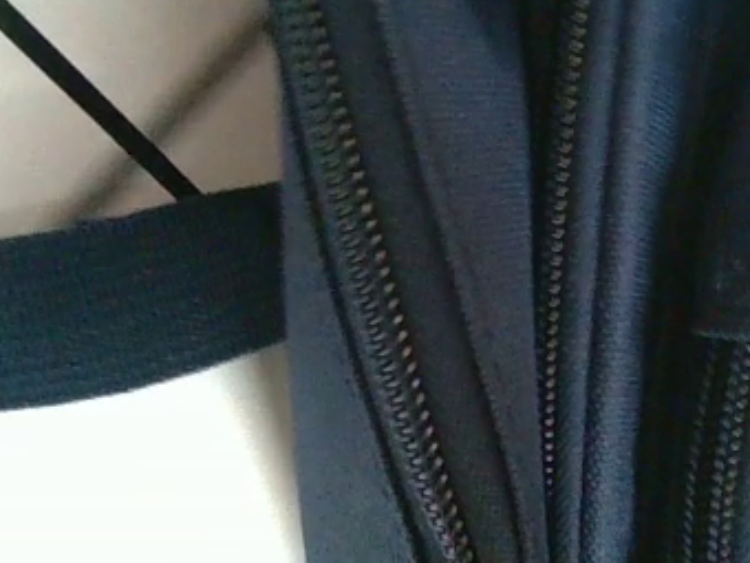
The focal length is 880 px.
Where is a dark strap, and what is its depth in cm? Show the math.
Position in the image: (115, 305)
Edges: (18, 240), (44, 403)
Size in pixels = √((44 − 18)² + (403 − 240)²) = 165 px
Actual size ≈ 2.4 cm
Distance = focal length × actual size / size in pixels = 880 × 2.4 / 165 = 12.8 cm
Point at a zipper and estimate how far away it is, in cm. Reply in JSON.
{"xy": [354, 235], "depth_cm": 8.7}
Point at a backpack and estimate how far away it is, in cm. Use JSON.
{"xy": [726, 224], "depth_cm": 11.2}
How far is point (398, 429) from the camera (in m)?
0.089
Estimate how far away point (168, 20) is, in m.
0.139
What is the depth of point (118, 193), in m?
0.138
